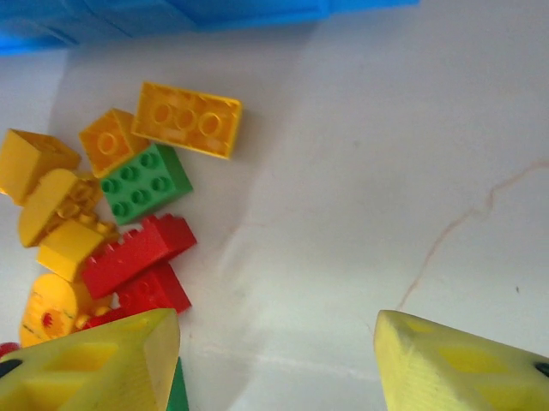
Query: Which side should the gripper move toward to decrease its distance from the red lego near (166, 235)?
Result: left
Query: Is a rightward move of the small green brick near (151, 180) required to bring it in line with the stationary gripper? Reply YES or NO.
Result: YES
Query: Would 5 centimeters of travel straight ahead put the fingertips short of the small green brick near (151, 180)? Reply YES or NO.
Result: YES
